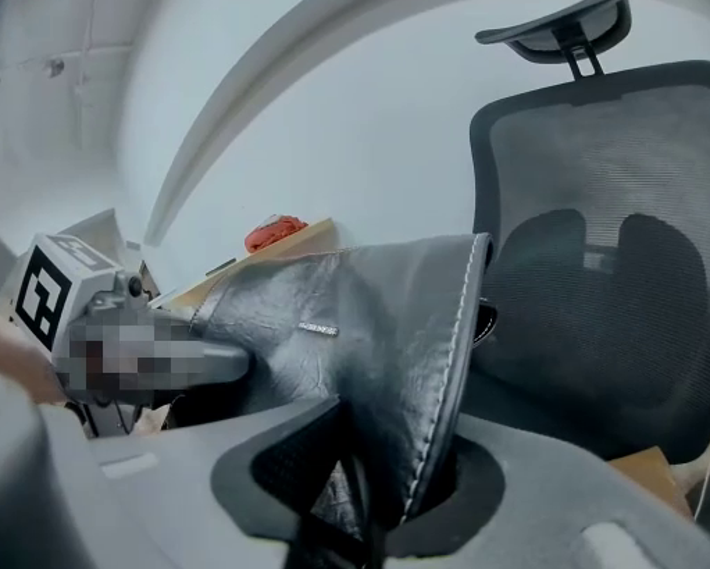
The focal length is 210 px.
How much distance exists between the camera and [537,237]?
25.3 centimetres

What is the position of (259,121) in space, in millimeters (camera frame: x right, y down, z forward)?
(-415, -708, 753)

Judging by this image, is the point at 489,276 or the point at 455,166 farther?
the point at 455,166

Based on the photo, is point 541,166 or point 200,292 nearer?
point 541,166

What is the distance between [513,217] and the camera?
0.301 metres

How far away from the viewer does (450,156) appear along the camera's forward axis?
535 mm

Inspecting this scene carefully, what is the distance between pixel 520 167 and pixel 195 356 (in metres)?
0.517

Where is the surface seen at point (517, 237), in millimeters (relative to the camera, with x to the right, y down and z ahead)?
(259, -81, 283)

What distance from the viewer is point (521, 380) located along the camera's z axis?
0.266 m

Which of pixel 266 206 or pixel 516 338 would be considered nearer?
pixel 516 338

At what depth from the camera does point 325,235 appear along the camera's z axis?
31.69 inches

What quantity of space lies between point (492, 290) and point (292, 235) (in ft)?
1.864

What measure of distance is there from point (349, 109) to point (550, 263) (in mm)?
725

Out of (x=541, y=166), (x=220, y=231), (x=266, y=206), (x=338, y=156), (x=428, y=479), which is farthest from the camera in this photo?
(x=220, y=231)

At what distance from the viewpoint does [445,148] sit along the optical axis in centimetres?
53.2

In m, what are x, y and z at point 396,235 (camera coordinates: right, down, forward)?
(0.147, -0.174, 0.731)

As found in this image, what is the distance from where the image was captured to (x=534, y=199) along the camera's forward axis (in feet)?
0.883

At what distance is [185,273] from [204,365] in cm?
236.5

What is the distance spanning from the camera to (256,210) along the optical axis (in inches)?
38.87

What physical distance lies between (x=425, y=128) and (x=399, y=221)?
0.306m

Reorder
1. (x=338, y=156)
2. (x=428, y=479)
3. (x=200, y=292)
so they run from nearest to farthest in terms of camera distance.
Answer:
(x=428, y=479) → (x=200, y=292) → (x=338, y=156)

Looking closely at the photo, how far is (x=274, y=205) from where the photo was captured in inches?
36.20

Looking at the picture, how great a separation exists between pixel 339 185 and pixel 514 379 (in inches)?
30.26
